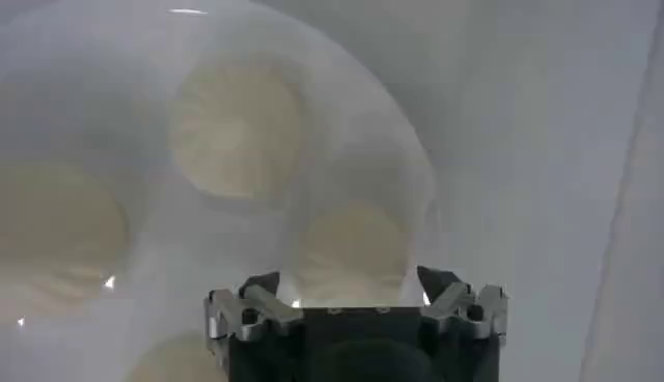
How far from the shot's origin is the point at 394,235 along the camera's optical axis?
0.25 meters

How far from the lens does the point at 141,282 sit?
0.20m

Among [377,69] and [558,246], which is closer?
[377,69]

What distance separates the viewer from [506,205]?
288mm

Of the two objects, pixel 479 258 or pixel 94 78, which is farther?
pixel 479 258

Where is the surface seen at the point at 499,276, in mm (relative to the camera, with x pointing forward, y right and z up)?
(289, 142, -69)

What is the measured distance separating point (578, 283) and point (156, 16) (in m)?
0.40

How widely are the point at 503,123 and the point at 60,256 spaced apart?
32.6 cm

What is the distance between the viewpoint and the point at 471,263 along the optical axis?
0.28 meters

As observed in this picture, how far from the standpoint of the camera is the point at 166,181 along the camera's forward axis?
202 millimetres

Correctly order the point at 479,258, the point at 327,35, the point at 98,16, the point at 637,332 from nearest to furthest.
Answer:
the point at 98,16 → the point at 327,35 → the point at 479,258 → the point at 637,332

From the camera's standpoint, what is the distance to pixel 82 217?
190 millimetres

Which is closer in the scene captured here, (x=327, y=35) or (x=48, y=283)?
(x=48, y=283)

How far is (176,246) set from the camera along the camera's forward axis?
0.21 m

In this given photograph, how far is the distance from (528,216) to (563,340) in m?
0.13

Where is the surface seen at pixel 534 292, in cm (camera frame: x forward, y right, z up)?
(30.3, 18.1, -8.7)

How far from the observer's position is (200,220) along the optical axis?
0.21 metres

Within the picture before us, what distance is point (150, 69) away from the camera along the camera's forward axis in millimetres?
189

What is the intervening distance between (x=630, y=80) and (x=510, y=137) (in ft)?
0.52

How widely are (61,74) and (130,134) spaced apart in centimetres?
4.2

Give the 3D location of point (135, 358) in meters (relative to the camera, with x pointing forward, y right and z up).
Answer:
(0.204, -0.122, -0.099)

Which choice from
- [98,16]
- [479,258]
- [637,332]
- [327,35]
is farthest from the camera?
[637,332]

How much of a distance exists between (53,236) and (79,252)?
0.051 feet
